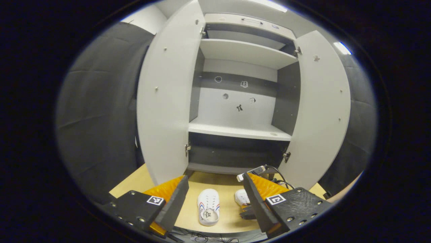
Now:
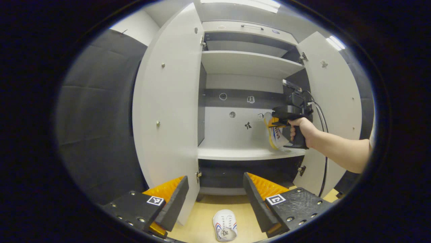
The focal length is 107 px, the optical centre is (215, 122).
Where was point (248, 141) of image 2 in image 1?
[238, 121]
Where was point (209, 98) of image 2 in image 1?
[205, 79]
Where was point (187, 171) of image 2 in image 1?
[177, 139]
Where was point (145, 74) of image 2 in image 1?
[153, 54]
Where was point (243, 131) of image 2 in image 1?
[234, 112]
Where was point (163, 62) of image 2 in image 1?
[165, 46]
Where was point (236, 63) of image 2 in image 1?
[233, 50]
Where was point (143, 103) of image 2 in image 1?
[150, 73]
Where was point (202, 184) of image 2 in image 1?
[191, 160]
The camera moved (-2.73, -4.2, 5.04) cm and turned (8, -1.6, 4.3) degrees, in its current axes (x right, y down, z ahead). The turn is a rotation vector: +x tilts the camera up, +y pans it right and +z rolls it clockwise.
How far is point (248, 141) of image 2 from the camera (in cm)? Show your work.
Match in image 1: (238, 121)
Lens distortion: small
With the camera's turn undone = (238, 121) rotated by (-8, 1.6, -4.3) degrees = (242, 134)
Disparity in y = 134 - 141 = -7 px, too small to triangulate
Depth by eye: about 61.9 cm
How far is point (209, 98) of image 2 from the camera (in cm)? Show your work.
Match in image 1: (205, 79)
Lens distortion: too large to triangulate
Depth by eye: about 60.3 cm
